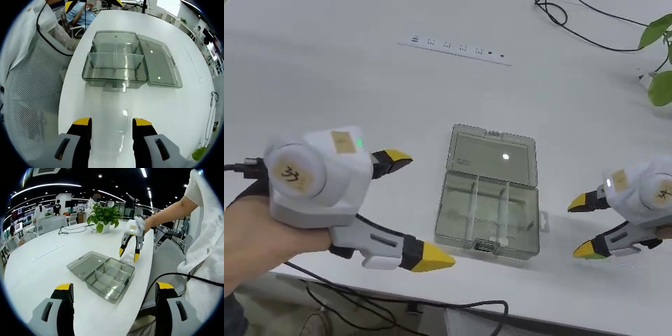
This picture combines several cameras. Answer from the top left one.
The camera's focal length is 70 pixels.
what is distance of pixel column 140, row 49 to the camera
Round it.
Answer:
15 cm
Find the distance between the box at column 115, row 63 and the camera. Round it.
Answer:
16 cm
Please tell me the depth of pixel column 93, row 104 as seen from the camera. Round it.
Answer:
15 cm
